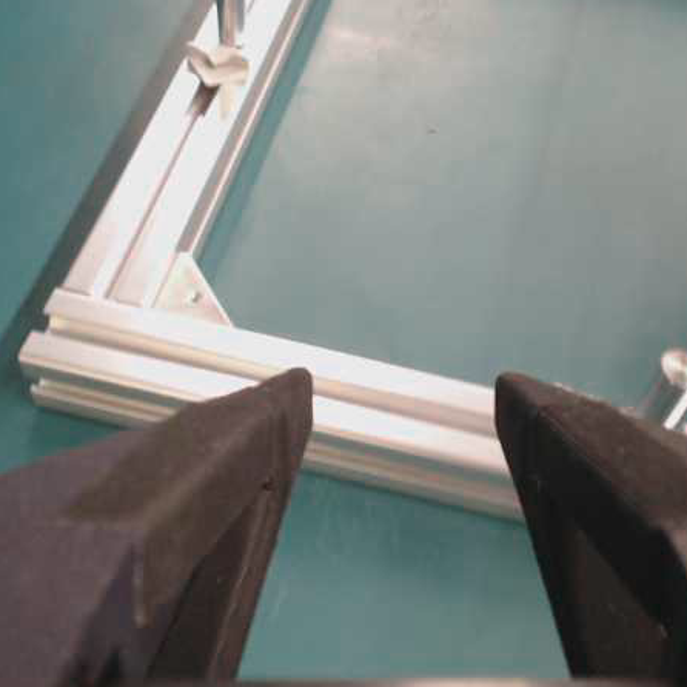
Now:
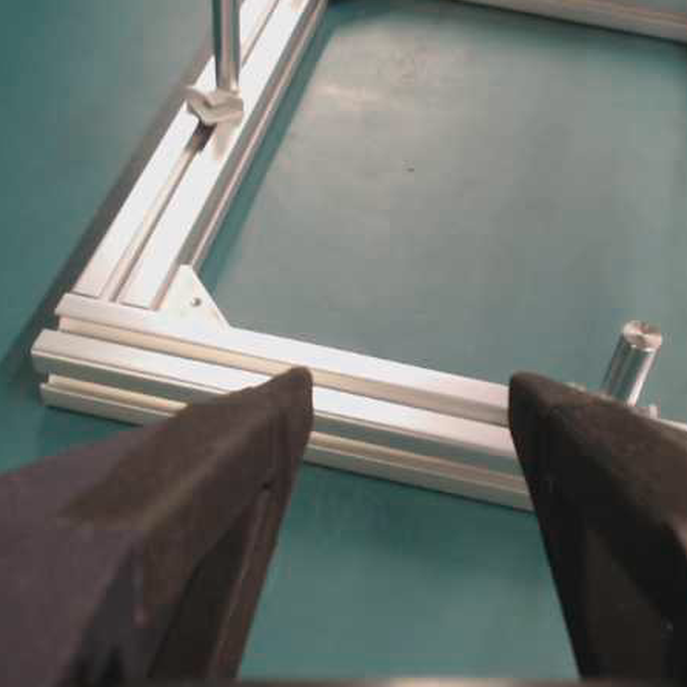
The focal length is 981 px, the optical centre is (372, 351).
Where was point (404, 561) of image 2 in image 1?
[414, 588]
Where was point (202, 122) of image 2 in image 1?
[203, 83]
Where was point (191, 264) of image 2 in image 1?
[191, 251]
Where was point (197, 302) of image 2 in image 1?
[197, 298]
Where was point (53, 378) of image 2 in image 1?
[43, 382]
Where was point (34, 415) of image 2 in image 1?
[26, 417]
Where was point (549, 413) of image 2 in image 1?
on the gripper
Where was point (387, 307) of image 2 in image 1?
[402, 295]
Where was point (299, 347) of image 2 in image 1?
[306, 352]
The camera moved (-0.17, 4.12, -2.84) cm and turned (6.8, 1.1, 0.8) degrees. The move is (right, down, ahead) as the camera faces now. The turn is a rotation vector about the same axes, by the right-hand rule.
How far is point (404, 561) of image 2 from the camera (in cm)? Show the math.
In image 1: (414, 588)
Lens distortion: small
With the camera's turn undone = (414, 588) rotated by (-6.8, -1.1, -0.8) degrees = (401, 715)
Disparity in y = 715 - 561 = 154 px
Pixels from centre = 715 - 351 = 364 px
Depth = (focal length · move down - pixels from centre · move ahead) / disparity = (981 · 4.12 - 364 · (-2.84)) / 154 = (4041.72 - (-1033.76)) / 154 = 5075.48 / 154 = 33.0 cm
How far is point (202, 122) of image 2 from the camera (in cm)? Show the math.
In image 1: (203, 83)
Lens distortion: small
With the camera's turn undone = (203, 83) rotated by (-6.8, -1.1, -0.8) degrees = (185, 206)
Disparity in y = 206 - 122 = 84 px
Pixels from centre = 206 - 351 = -145 px
Depth = (focal length · move down - pixels from centre · move ahead) / disparity = (981 · 4.12 - (-145) · (-2.84)) / 84 = (4041.72 - 411.8) / 84 = 3629.92 / 84 = 43.2 cm
